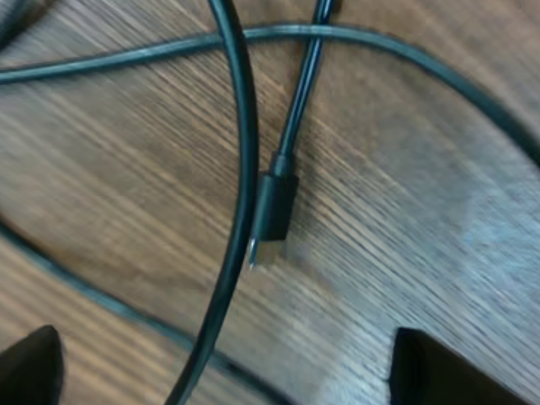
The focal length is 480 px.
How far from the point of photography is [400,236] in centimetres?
12.3

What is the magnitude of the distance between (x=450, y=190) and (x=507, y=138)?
1.7 centimetres

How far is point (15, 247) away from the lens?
0.124 m

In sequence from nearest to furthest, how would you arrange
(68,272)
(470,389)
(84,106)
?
(470,389), (84,106), (68,272)

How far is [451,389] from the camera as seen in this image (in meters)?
0.077

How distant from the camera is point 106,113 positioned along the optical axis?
10.8cm

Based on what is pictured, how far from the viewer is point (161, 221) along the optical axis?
0.396ft

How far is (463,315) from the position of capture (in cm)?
13.3

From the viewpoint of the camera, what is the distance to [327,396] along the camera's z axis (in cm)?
14.7

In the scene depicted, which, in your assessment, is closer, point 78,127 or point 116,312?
point 78,127

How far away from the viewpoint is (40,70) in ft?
0.338

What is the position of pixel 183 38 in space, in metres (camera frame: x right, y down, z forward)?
(-0.019, -0.036, 0.101)

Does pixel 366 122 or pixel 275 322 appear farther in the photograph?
pixel 275 322

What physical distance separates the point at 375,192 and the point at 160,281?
2.42 inches

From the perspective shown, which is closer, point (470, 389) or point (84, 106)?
point (470, 389)

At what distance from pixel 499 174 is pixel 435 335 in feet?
0.160

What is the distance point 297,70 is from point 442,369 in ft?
0.212

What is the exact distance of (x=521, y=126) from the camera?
0.362ft

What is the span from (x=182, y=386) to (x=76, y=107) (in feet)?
0.284

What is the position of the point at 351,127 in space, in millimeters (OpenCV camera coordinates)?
(19, -17, 110)

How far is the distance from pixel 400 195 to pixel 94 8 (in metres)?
0.082

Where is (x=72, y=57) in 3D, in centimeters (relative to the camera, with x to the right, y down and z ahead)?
(-4.5, -3.3, 10.2)

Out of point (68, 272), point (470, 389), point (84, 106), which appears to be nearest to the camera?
point (470, 389)
